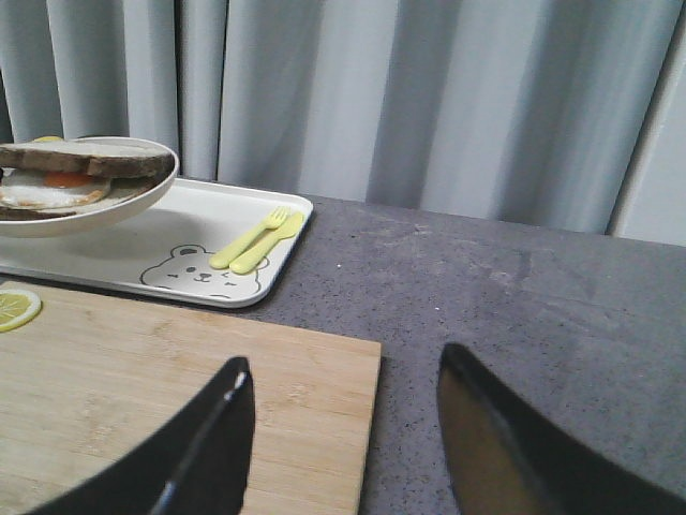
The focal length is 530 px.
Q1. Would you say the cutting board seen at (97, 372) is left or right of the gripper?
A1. It's left for the cutting board.

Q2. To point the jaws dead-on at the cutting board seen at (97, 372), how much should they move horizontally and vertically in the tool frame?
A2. The gripper should go 0.172m to the left and 0.140m down.

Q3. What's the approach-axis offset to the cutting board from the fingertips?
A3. Something like 0.214m.

